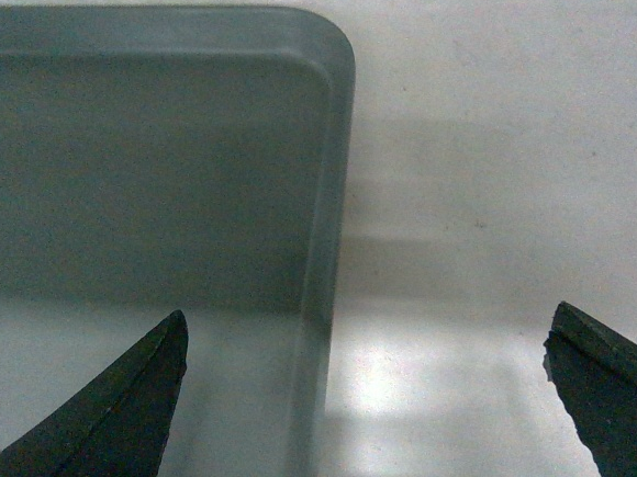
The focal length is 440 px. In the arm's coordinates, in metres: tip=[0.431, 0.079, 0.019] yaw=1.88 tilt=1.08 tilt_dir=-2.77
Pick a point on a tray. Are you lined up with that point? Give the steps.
Tray: pixel (142, 147)
Going straight down, the gripper lands at: (366, 349)
Offset right in the picture: about -0.081 m
Offset up in the picture: about 0.074 m
Picture right, in the arm's axes = (cos(yaw), sin(yaw)) = (cos(1.88), sin(1.88)) = (-0.304, 0.953)
Picture up, in the arm's axes = (-sin(yaw), cos(yaw)) = (-0.953, -0.304)
Move = offset right * picture right + offset up * picture up = -0.081 * (-0.304, 0.953) + 0.074 * (-0.953, -0.304) = (-0.046, -0.100) m
New position = tip + move = (0.431, 0.079) + (-0.046, -0.100) = (0.385, -0.021) m
Distance to move = sqrt((-0.046)^2 + (-0.100)^2) = 0.110 m
Lined up (within 0.02 m)? 0.110 >= 0.02, so no
